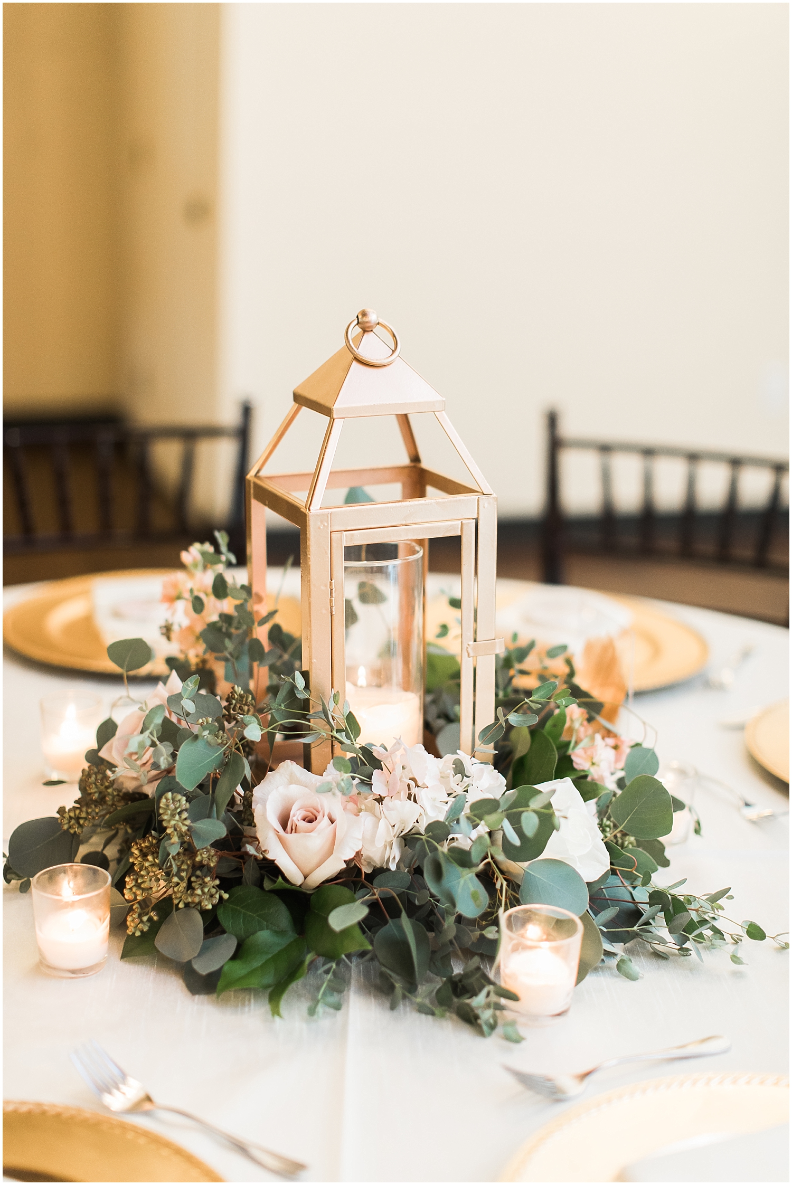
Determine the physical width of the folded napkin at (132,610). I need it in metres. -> 0.11
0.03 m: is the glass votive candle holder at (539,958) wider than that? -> Yes.
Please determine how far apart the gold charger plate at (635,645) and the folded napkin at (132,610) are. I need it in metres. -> 0.53
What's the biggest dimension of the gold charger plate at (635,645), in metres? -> 0.30
